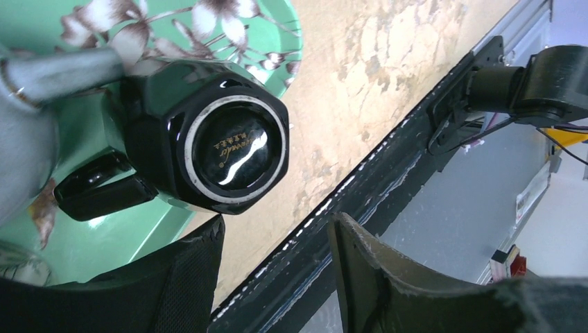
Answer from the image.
- How far the fingers are from the black mug at (204, 121)? Answer in a sentence.
- The separation between the fingertips and the black mug at (204, 121) measures 6.2 centimetres.
- Does the end effector need a leftward or rightward shift to align with the green flowered tray at (241, 31)? Answer in a sentence.
- To grasp the green flowered tray at (241, 31), the jaws have to slide left.
- What's the approach distance from the fingertips to the green flowered tray at (241, 31)? Answer in a sentence.
- The forward offset of the green flowered tray at (241, 31) from the gripper's fingertips along the gripper's pointing direction is 14.9 centimetres.
